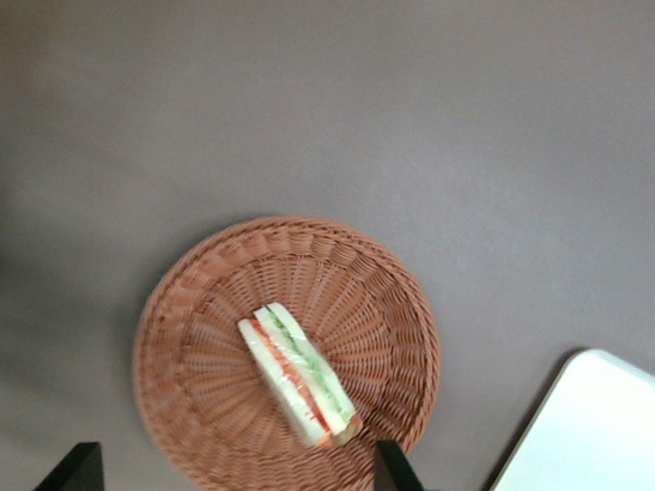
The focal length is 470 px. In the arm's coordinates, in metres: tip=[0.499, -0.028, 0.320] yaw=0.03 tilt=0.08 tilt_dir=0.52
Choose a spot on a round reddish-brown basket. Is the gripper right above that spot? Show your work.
Round reddish-brown basket: pixel (198, 347)
Going straight down, the gripper lands at: (260, 308)
Gap right in the image ≈ -0.065 m
Gap up in the image ≈ -0.042 m
Image right, in the arm's axes = (cos(yaw), sin(yaw)) = (cos(0.03), sin(0.03)) = (1.000, 0.030)
Image up, in the arm's axes = (-sin(yaw), cos(yaw)) = (-0.030, 1.000)
Move = gap right × image right + gap up × image up = -0.065 × (1.000, 0.030) + (-0.042) × (-0.030, 1.000) = (-0.064, -0.044) m
Goal = tip + move = (0.499, -0.028) + (-0.064, -0.044) = (0.435, -0.072) m
Distance to move = √((-0.064)² + (-0.044)²) = 0.078 m
Lined up (within 0.02 m)? 0.078 ≥ 0.02, so no
